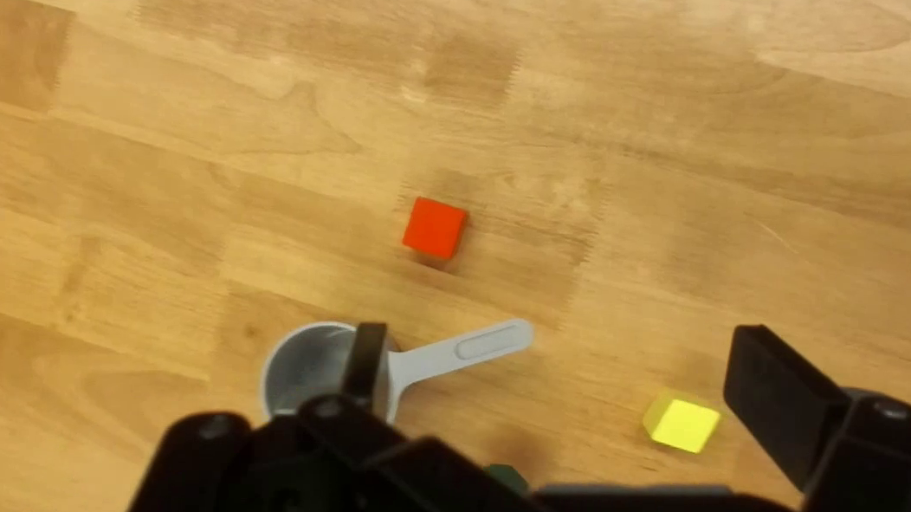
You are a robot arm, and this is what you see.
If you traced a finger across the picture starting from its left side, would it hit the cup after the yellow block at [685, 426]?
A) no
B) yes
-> A
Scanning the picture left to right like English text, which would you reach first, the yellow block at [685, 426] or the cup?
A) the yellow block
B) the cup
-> B
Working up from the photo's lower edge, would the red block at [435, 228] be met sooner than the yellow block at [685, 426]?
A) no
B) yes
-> A
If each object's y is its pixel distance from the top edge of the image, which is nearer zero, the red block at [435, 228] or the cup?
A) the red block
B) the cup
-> A
